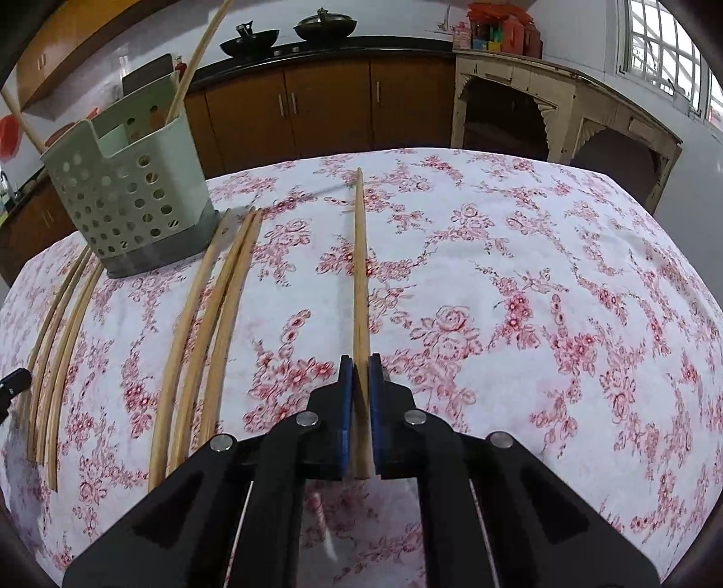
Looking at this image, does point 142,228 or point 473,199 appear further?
point 473,199

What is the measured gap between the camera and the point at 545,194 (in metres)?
0.25

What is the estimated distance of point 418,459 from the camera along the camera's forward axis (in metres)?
0.06

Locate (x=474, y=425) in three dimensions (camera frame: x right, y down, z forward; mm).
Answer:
(52, 60, 110)

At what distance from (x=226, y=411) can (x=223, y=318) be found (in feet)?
0.19

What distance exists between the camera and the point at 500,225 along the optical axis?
208 millimetres

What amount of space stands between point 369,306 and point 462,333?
0.178ft

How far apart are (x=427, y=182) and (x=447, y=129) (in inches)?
49.73

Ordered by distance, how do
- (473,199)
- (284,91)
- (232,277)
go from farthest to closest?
(284,91) → (473,199) → (232,277)

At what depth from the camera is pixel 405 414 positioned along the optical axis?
78 millimetres

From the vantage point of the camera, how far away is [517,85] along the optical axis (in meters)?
0.59

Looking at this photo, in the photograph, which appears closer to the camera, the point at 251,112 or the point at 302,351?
the point at 302,351

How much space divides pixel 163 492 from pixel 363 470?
0.08 meters

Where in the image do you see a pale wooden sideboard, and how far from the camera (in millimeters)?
[556, 104], 468 millimeters

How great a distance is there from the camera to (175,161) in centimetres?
14.7

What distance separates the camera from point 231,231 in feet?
0.70

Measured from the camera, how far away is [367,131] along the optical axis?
119.1 cm

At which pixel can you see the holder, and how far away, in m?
(139, 200), 0.147 m

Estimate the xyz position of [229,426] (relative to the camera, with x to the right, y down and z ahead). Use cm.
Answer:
(-6.3, 6.4, 11.3)
